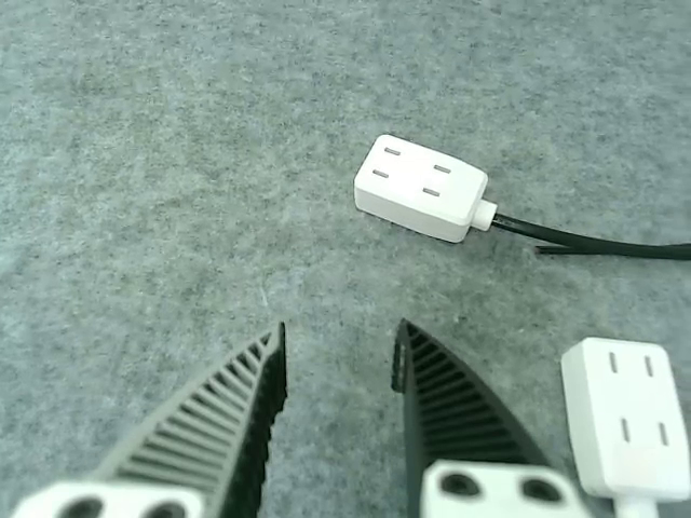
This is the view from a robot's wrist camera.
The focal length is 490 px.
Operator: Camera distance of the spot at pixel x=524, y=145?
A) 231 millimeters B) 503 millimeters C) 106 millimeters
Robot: A
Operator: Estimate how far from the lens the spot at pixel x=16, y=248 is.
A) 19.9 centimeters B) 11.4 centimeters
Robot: A
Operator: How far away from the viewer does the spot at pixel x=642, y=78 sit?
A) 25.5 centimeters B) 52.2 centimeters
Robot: A
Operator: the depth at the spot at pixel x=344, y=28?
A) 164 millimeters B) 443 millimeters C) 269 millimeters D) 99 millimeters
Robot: C
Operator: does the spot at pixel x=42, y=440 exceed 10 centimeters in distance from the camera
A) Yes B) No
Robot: A
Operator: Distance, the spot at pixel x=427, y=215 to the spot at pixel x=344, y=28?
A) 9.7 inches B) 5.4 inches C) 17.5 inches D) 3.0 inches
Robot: B
